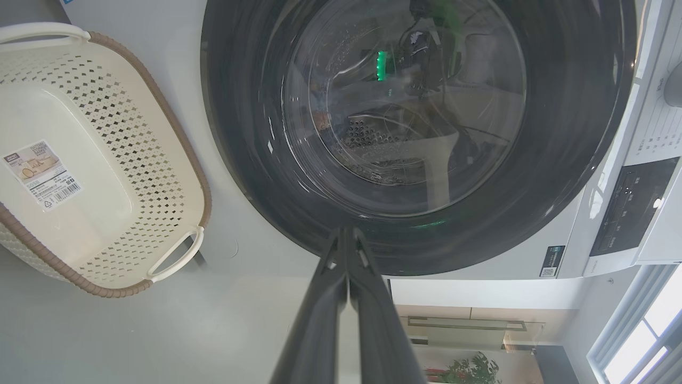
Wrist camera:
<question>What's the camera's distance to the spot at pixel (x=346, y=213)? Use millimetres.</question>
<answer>409 mm</answer>
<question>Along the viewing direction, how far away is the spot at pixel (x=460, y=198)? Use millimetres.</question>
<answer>365 mm</answer>
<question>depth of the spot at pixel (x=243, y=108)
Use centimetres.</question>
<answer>32.6 cm</answer>
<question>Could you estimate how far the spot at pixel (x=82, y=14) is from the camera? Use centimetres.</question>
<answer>29.2 cm</answer>
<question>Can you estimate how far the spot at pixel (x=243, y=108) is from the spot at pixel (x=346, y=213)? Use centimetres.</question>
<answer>20.6 cm</answer>
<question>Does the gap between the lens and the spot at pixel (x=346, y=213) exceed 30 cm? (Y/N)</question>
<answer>Y</answer>
